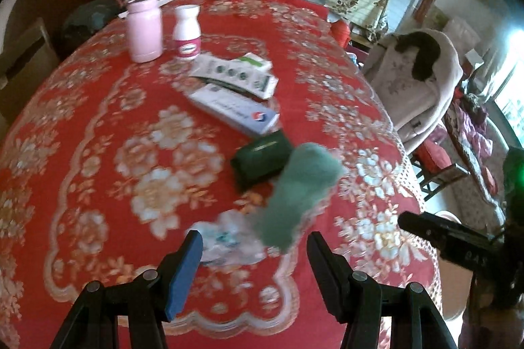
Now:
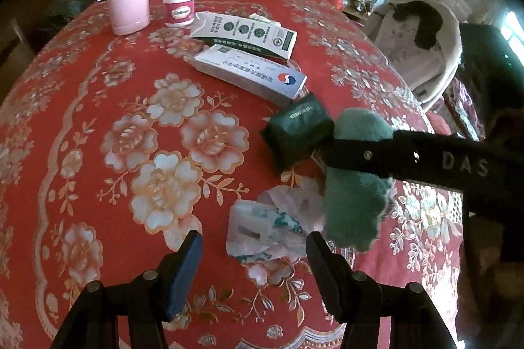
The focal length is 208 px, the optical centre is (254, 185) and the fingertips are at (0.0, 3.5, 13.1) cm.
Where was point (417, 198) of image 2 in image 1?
[372, 222]
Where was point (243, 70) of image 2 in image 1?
[226, 108]
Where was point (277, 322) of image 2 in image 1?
[223, 301]
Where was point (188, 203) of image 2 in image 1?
[172, 205]
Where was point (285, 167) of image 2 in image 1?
[248, 187]
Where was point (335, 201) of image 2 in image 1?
[270, 213]
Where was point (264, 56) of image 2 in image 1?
[246, 95]
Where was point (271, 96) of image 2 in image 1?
[244, 130]
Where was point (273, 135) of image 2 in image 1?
[239, 162]
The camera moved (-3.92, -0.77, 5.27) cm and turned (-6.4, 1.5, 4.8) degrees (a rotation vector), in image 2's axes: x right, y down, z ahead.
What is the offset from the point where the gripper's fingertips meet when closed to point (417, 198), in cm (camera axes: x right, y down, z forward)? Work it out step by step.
Same point in image 1: (372, 222)
Lens distortion: too large to triangulate
Depth by eye ≈ 17.9 cm
Right of the camera ≈ 18.3 cm
Down from the camera ≈ 1.5 cm
Offset = (right, down, depth) − fingertips = (18.3, 1.5, 17.9) − (0.0, 3.5, 13.1) = (18.3, -2.0, 4.8) cm
Would the fingertips close on that exact spot? no
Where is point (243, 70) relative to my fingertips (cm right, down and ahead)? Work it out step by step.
Same point in image 1: (226, 108)
Lens distortion: large, but it mostly cancels out here
Corrected for the turn = (226, 108) rotated by (6.4, -1.5, -4.8) degrees = (211, 83)
Disparity in x = 211 − 243 = -32 px
Pixels from centre = 211 − 254 = -43 px
Depth = (focal length × move right − pixels from centre × move ahead) ÷ disparity = (208 × (-3.92) − (-43) × 5.27) ÷ (-32) = (-815.36 − (-226.61)) ÷ (-32) = -588.75 ÷ (-32) = 18.4 cm
Right of the camera ≈ -1.0 cm
Down from the camera ≈ -11.5 cm
Offset = (right, down, depth) − fingertips = (-1.0, -11.5, 18.4) − (0.0, 3.5, 13.1) = (-1.0, -15.0, 5.3) cm
Would the fingertips close on that exact spot? no
